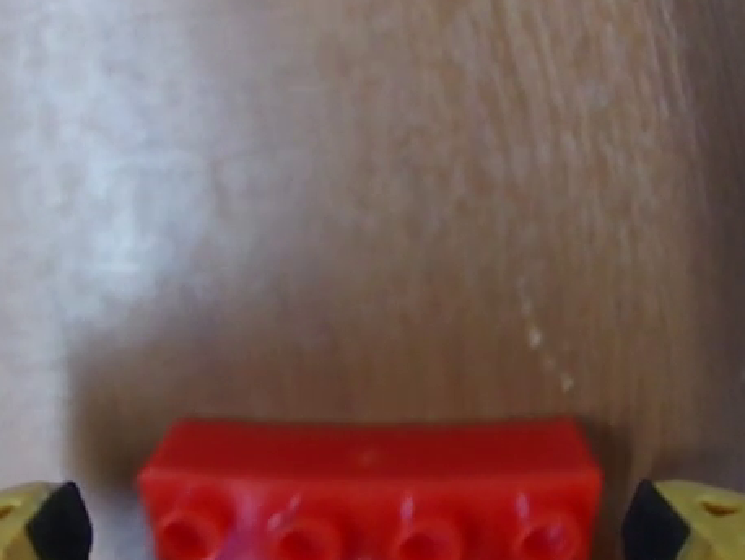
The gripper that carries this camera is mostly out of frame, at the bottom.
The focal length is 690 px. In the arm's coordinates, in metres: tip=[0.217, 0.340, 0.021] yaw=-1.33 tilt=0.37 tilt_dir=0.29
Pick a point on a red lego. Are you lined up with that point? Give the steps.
Red lego: at (374, 557)
Going straight down, the gripper lands at: (388, 526)
Error right in the picture ~ -0.002 m
Error up in the picture ~ -0.001 m
Picture right, in the arm's axes = (cos(yaw), sin(yaw)) = (cos(-1.33), sin(-1.33)) = (0.238, -0.971)
Picture up, in the arm's axes = (-sin(yaw), cos(yaw)) = (0.971, 0.238)
Move = error right * picture right + error up * picture up = -0.002 * (0.238, -0.971) + (-0.001) * (0.971, 0.238) = (-0.001, 0.002) m
Target = tip + move = (0.217, 0.340) + (-0.001, 0.002) = (0.216, 0.342) m
Length of the move = sqrt((-0.001)**2 + 0.002**2) = 0.002 m
Lined up (within 0.02 m)? 0.002 < 0.02, so yes
